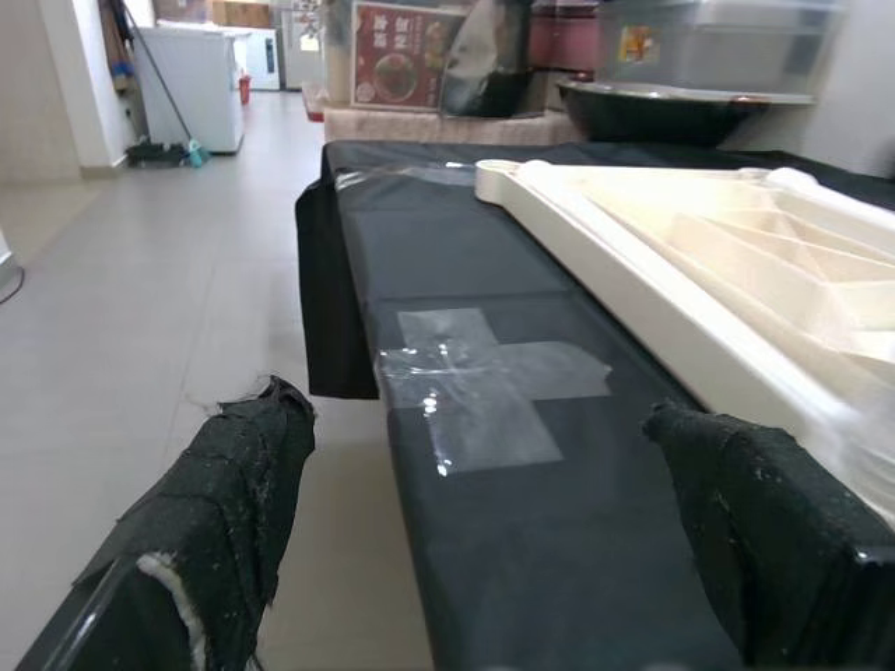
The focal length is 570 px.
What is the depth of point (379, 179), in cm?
65.4
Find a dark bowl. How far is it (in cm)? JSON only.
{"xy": [613, 112], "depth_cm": 96.6}
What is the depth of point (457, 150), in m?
0.824
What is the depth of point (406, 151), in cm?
79.9
